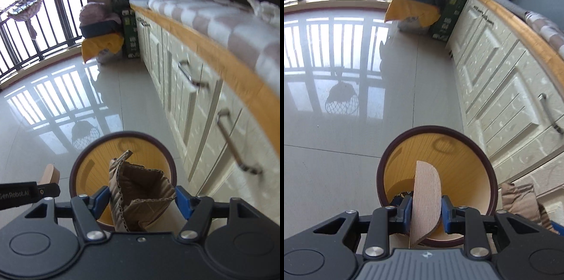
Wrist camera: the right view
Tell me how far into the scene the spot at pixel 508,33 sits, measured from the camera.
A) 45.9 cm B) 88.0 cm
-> A
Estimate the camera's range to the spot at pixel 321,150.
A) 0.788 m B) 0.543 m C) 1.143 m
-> B
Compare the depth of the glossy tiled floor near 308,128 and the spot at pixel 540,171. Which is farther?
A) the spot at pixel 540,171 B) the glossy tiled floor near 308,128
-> B
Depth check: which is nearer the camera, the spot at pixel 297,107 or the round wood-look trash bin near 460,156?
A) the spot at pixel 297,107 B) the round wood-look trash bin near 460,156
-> B
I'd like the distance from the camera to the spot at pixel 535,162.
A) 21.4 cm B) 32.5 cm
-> B
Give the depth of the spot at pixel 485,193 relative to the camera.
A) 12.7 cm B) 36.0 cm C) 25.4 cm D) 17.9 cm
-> B
